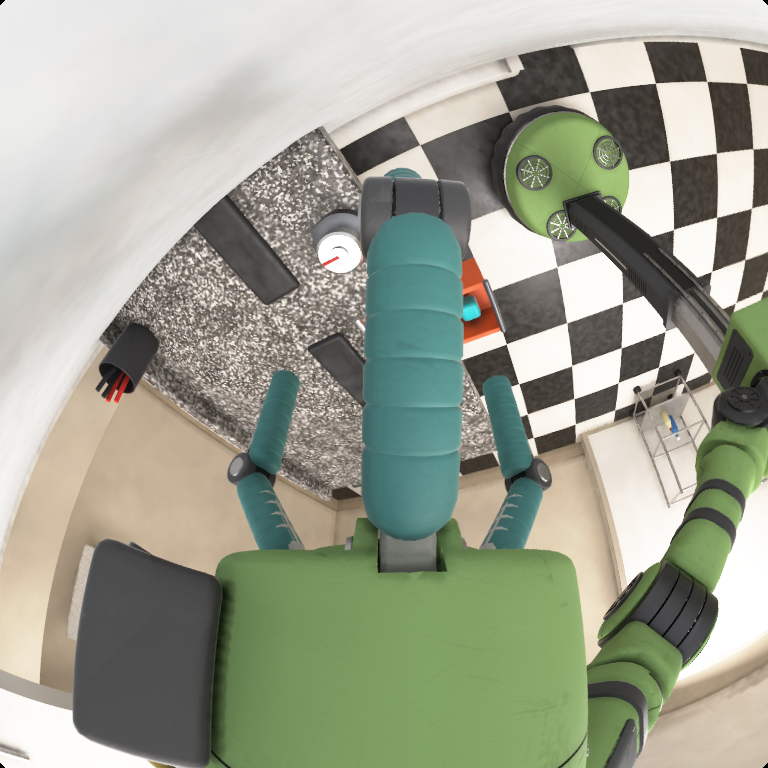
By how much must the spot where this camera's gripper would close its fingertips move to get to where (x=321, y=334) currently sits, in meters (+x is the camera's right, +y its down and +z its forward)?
(-0.128, -0.077, 0.500)

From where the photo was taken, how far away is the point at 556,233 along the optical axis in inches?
41.53

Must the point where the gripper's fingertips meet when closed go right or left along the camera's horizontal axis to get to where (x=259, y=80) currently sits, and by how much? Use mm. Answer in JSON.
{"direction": "left", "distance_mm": 36}

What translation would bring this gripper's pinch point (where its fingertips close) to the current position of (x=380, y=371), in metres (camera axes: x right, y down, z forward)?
(-0.005, 0.020, -0.089)

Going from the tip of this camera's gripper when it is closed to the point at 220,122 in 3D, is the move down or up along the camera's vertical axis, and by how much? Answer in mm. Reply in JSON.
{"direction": "up", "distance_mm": 57}

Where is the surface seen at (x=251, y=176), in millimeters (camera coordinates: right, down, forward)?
(-198, -310, 390)

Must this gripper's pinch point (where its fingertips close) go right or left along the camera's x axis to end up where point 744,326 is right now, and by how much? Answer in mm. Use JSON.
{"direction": "right", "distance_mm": 519}

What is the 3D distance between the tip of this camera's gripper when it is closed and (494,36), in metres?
0.252

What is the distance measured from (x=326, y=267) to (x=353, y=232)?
0.065 m

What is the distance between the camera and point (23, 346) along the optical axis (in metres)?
0.058

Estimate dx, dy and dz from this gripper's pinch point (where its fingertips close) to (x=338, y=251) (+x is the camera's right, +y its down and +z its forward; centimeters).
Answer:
(-6.7, -16.1, 28.9)

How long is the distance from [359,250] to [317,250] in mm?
60

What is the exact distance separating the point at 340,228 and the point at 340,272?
66 millimetres

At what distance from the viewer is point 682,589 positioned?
0.130 m

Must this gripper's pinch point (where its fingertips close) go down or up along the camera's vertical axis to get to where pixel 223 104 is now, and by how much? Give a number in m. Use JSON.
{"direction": "up", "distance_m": 0.050}

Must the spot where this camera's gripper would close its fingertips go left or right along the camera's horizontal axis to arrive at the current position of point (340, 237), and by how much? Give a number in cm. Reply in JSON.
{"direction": "left", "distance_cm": 6.4}

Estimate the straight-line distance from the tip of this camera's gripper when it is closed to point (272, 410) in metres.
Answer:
0.060

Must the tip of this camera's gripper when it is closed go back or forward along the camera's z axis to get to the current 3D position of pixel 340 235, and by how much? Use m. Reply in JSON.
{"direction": "forward", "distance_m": 0.279}

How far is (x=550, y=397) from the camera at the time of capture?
2.182m

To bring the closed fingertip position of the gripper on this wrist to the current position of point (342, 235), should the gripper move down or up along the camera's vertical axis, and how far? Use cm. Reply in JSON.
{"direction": "up", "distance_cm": 18.1}
